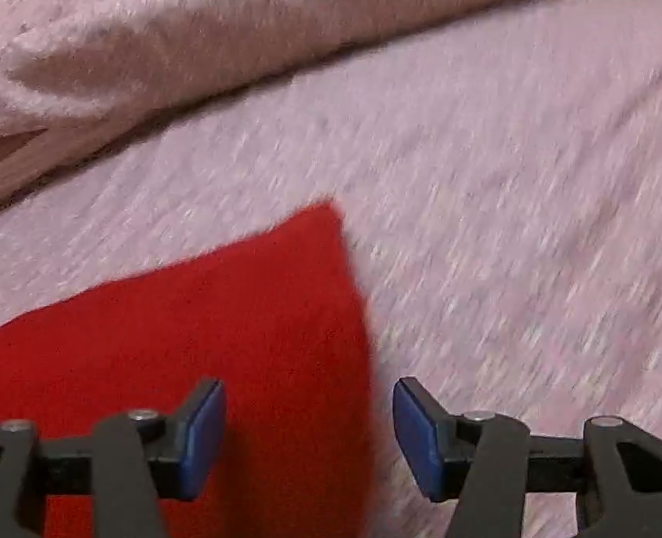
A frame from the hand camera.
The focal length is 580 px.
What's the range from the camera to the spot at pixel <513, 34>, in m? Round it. 0.52 m
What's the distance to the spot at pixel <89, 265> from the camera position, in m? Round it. 0.41 m
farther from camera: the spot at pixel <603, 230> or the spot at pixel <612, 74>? The spot at pixel <612, 74>
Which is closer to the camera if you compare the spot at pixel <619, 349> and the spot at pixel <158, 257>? The spot at pixel <619, 349>
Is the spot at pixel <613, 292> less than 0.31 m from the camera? Yes
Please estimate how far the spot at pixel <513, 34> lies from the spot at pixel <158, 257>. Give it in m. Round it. 0.39 m
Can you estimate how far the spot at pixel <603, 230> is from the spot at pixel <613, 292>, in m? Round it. 0.04 m
